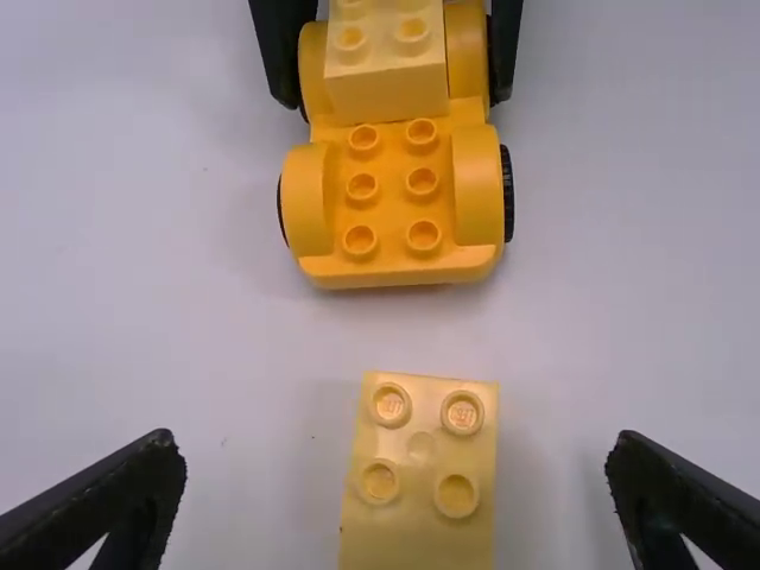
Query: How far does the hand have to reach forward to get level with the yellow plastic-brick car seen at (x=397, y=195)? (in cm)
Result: 5.3cm
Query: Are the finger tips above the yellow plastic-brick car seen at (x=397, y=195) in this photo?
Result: No
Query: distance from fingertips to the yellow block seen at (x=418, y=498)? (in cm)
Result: 1.1cm
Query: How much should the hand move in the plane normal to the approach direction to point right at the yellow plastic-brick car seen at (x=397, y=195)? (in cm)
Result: Right: 0.1cm, up: 4.0cm
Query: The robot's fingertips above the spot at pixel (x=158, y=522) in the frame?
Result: Yes
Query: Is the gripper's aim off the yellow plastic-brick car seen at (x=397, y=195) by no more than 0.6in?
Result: No
